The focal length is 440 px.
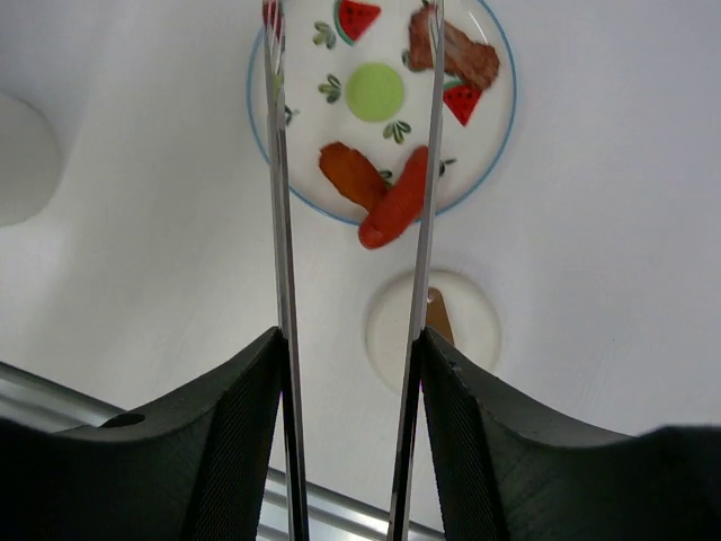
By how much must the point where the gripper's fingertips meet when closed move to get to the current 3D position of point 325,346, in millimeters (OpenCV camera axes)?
(-25, 39, 215)

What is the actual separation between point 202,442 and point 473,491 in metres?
0.05

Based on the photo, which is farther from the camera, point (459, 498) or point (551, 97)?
point (551, 97)

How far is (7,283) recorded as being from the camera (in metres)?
0.36

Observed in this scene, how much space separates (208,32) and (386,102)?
153 mm

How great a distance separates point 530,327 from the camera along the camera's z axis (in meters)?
0.36

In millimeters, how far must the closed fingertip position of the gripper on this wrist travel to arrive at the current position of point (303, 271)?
217

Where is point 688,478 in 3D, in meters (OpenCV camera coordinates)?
(0.025, 0.015, 0.033)

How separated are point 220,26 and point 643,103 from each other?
0.35m

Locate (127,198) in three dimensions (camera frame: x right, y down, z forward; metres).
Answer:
(-0.189, -0.061, 0.356)

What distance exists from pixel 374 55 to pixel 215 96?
5.14 inches

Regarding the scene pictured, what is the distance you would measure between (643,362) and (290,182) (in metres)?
0.33

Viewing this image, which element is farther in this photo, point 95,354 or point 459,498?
point 95,354

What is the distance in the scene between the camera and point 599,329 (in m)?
0.36

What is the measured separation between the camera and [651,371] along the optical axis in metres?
0.37

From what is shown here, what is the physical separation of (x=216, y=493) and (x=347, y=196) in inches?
11.09

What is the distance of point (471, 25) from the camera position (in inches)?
13.43

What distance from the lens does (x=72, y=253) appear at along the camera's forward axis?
14.09 inches

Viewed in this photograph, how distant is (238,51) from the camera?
35.0 cm

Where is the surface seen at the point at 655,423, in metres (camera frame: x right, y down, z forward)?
(0.250, 0.126, 0.370)

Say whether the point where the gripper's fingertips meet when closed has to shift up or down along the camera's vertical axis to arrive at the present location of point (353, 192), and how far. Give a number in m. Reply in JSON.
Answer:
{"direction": "up", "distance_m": 0.082}

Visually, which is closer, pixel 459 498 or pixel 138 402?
pixel 459 498

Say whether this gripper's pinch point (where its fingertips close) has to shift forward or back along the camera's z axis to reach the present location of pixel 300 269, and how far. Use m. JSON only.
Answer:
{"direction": "forward", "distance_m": 0.211}

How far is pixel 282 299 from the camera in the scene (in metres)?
0.36

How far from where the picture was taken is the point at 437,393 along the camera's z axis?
0.368 ft
